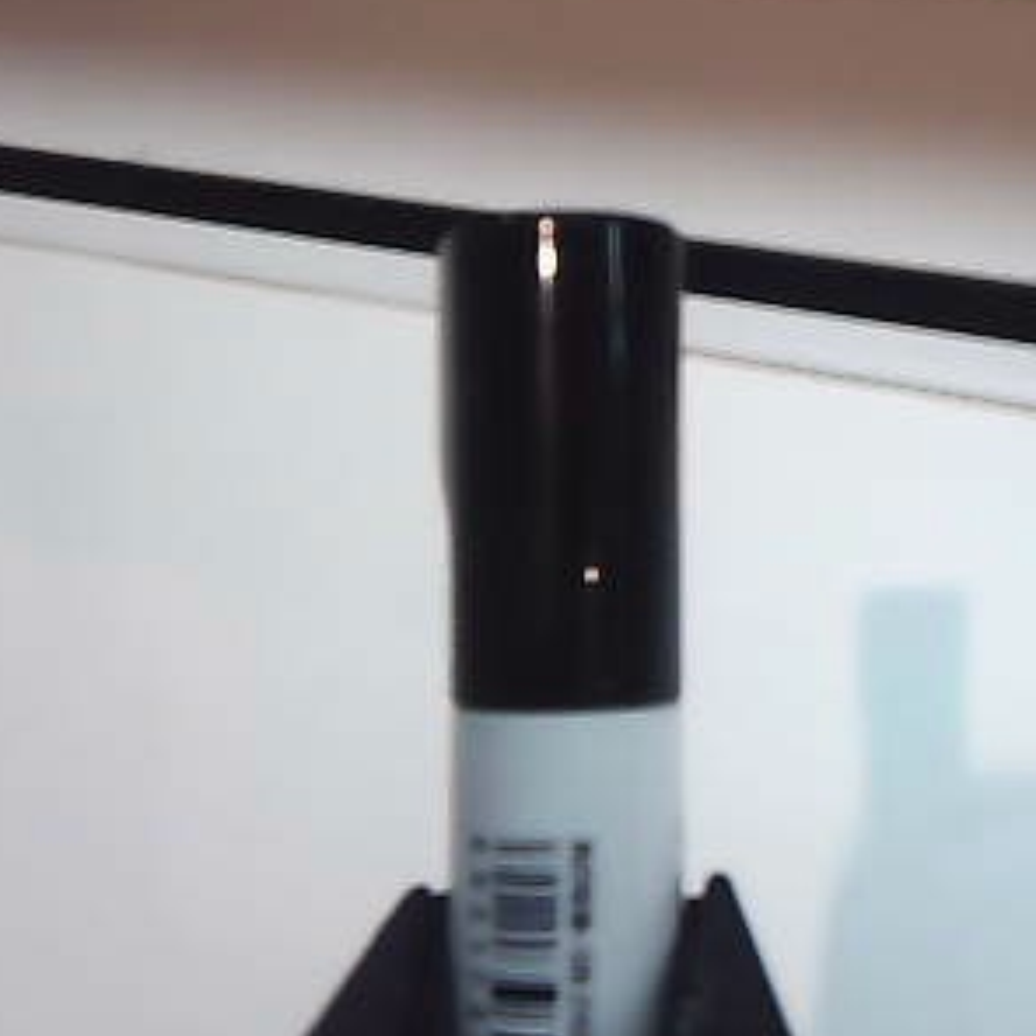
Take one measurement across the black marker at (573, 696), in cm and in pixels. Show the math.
Actual size ≈ 1.4 cm
Edge pixels: (456, 696), (680, 696)
Apparent size = 680 - 456 = 224 px
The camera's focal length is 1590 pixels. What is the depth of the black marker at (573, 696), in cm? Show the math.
Distance = focal length · actual size / apparent size = 1590 · 1.4 / 224 = 9.9 cm
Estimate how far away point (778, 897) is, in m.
0.249
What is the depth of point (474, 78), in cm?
37.8
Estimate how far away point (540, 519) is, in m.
0.100
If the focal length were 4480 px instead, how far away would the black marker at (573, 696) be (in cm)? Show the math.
Distance = focal length · actual size / apparent size = 4480 · 1.4 / 224 = 28.0 cm
